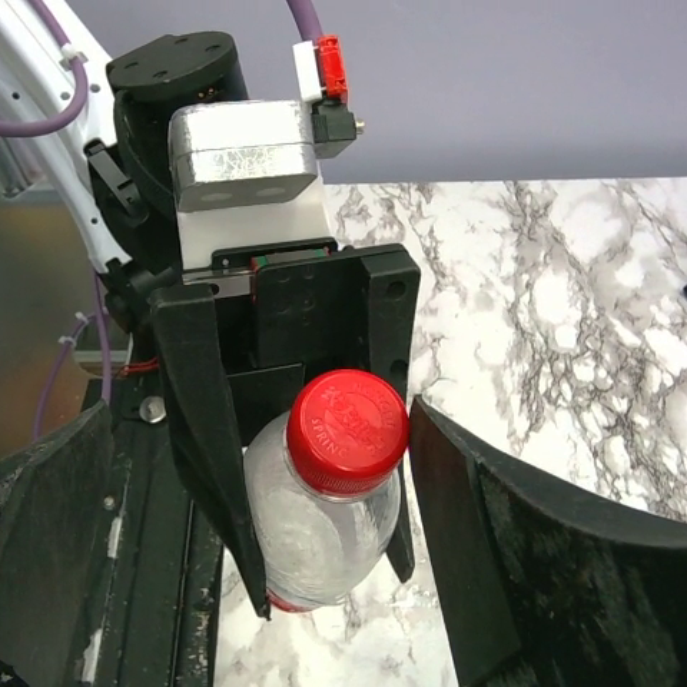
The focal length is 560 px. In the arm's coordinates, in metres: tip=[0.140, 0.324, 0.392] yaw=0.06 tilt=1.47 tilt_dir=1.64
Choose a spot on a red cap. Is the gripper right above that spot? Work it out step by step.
Red cap: at (349, 430)
Where the gripper would land: (269, 486)
Offset right in the image ≈ 0.024 m
Offset up in the image ≈ -0.005 m (measured in the arm's xy plane; from this camera angle, the point appears above the landing spot)
Image right, in the arm's axes = (cos(yaw), sin(yaw)) = (cos(0.06), sin(0.06)) = (0.998, 0.060)
Image up, in the arm's axes = (-sin(yaw), cos(yaw)) = (-0.060, 0.998)
Move = offset right × image right + offset up × image up = 0.024 × (0.998, 0.060) + (-0.005) × (-0.060, 0.998) = (0.024, -0.004) m
New position = tip + move = (0.140, 0.324) + (0.024, -0.004) = (0.164, 0.320) m
Distance to move = √(0.024² + (-0.004)²) = 0.024 m
Lined up (within 0.02 m)? 0.024 ≥ 0.02, so no
